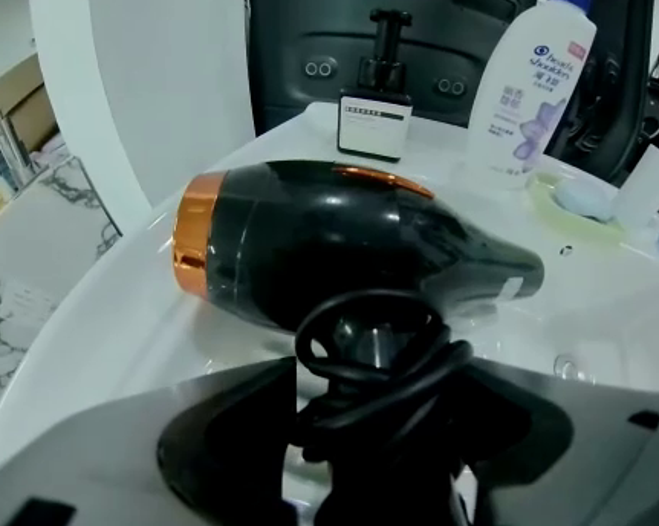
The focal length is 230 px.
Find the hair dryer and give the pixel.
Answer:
[326, 251]

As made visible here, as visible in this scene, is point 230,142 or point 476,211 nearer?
point 476,211

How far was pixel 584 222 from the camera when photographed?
0.153 m

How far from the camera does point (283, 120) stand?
0.429 meters

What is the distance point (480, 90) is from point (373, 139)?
11.5 cm

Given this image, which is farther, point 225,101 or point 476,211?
point 225,101

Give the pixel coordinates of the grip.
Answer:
(375, 369)

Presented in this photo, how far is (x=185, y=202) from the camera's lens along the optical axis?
0.103 meters

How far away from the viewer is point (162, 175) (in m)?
0.257

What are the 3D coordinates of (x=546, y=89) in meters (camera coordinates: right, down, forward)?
(0.176, -0.145, 0.109)

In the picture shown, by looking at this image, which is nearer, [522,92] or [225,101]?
[522,92]

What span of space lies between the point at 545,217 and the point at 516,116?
0.106m

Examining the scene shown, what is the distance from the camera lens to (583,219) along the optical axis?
15.4 centimetres

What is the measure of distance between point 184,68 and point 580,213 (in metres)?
0.498

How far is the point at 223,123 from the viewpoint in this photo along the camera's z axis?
31.8 cm

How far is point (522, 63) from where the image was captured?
0.105m

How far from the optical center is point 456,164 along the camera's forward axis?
0.216 metres

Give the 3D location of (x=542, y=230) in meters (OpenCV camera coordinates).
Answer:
(0.198, -0.028, 0.161)

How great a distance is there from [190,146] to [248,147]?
129 millimetres
